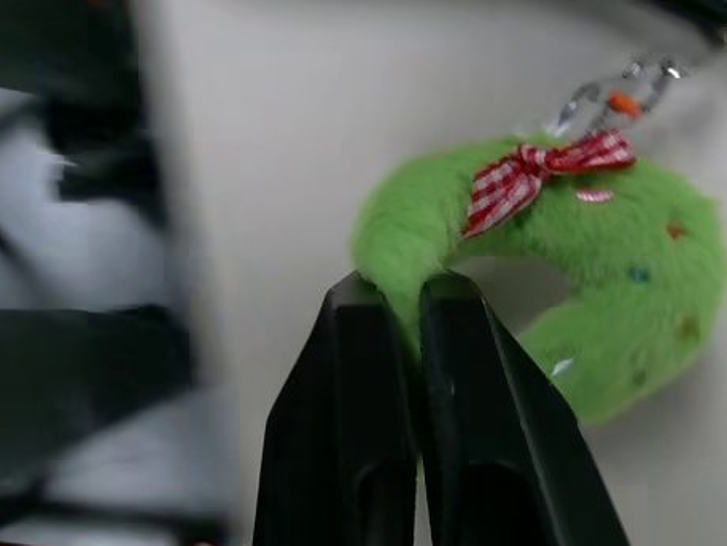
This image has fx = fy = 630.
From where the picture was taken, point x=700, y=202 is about ten centimetres away.
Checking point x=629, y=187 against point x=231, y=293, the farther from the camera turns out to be point x=231, y=293.
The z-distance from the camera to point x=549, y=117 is thirteen centimetres.
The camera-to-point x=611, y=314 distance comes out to ten centimetres.
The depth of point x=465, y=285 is eight centimetres.
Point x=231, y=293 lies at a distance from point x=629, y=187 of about seven centimetres.
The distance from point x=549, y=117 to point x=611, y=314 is five centimetres.
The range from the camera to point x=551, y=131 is thirteen centimetres.
